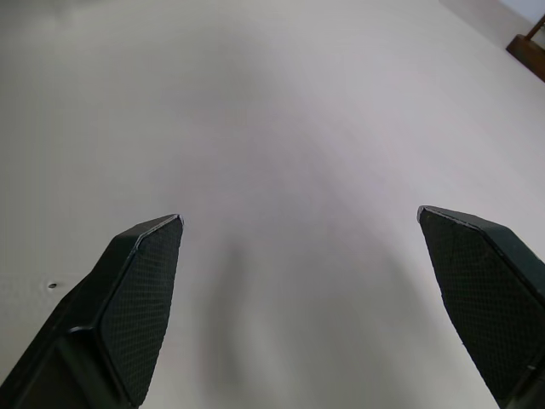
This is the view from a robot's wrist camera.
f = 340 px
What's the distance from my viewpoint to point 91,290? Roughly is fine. ~6 cm
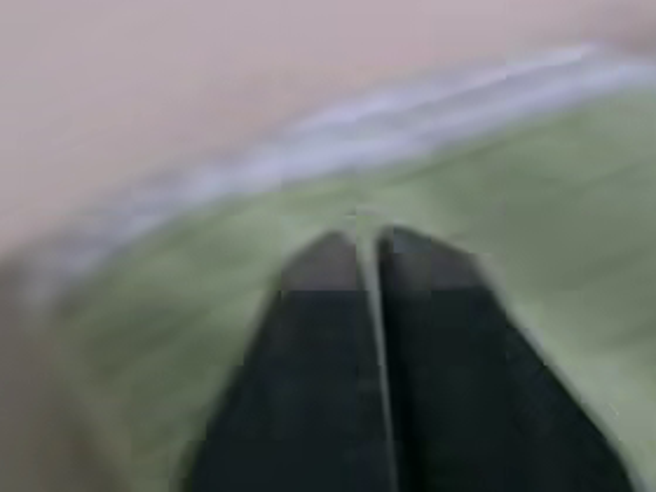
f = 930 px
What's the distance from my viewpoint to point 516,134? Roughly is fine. ~22 cm
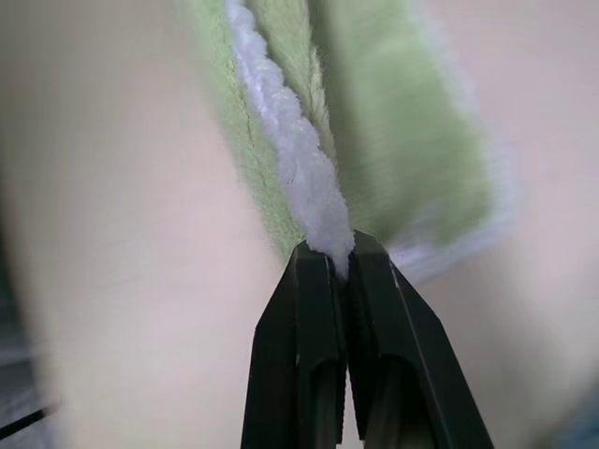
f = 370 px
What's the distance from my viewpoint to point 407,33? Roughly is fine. ~19 cm
